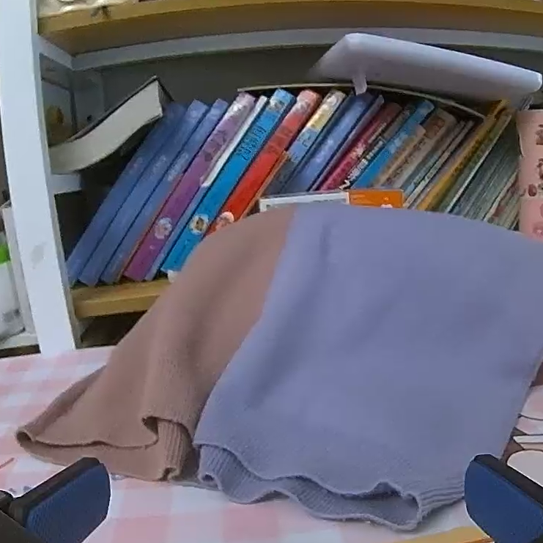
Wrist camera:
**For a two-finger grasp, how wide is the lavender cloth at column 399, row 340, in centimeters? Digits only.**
15.5

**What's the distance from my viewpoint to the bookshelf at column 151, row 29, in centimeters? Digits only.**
50.4

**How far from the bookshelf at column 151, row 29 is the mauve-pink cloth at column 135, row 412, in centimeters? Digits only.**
41.7

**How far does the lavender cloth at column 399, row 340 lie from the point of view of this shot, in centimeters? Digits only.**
32.1

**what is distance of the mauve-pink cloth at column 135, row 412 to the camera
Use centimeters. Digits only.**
30.8

